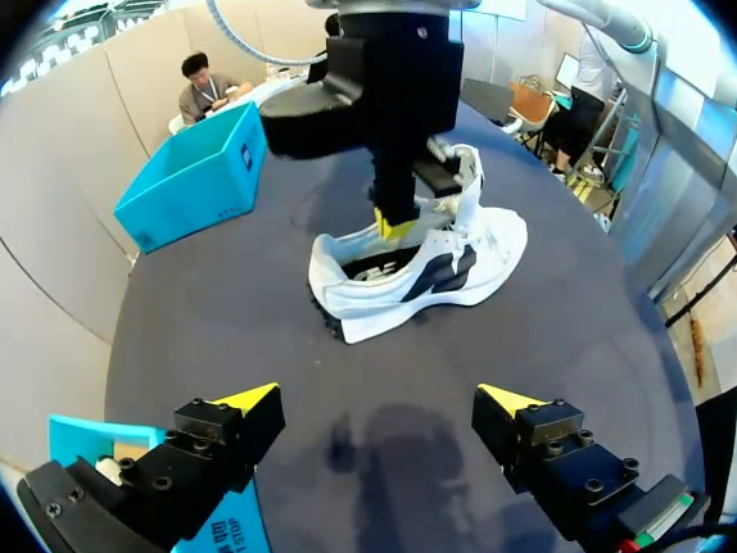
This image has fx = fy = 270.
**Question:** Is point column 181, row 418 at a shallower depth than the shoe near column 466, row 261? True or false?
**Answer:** True

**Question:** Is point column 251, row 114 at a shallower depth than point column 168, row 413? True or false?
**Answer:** False

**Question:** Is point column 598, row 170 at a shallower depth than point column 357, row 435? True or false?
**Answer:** False

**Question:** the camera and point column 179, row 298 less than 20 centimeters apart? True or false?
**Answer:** False

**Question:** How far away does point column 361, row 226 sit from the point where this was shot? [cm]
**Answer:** 41.9 centimeters

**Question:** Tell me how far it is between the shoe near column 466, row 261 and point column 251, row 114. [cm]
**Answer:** 61.5 centimeters

